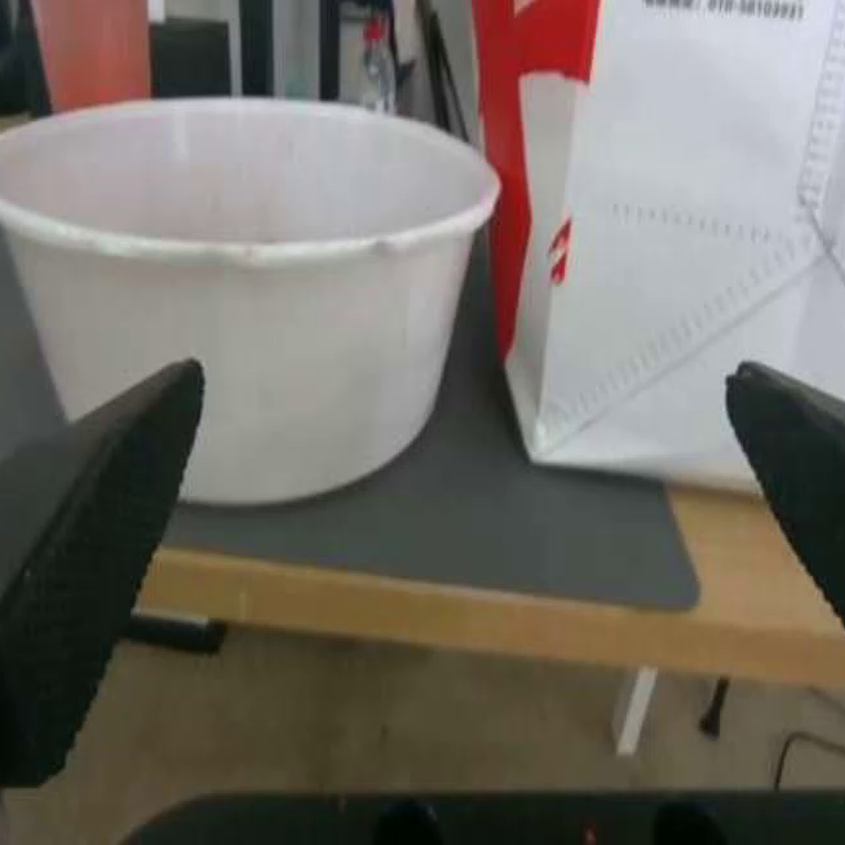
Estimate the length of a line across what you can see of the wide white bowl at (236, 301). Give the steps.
Physical span ≈ 15.7 cm
Edge pixels: (29, 301), (456, 301)
Apparent span = 456 - 29 = 427 px
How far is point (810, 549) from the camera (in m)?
0.100
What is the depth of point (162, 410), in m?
0.101
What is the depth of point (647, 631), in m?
0.217
